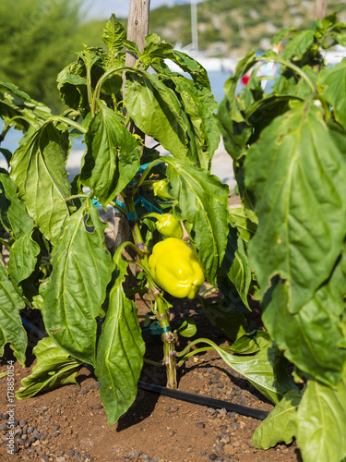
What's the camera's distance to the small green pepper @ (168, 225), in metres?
about 1.035 metres

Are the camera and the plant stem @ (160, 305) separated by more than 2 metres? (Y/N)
N

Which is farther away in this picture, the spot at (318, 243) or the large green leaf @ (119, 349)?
the large green leaf @ (119, 349)

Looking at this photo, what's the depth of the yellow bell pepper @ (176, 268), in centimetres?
about 102.1 centimetres

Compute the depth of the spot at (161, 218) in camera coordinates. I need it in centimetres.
about 103.9 centimetres

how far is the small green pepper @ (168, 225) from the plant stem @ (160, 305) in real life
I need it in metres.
about 0.118 metres

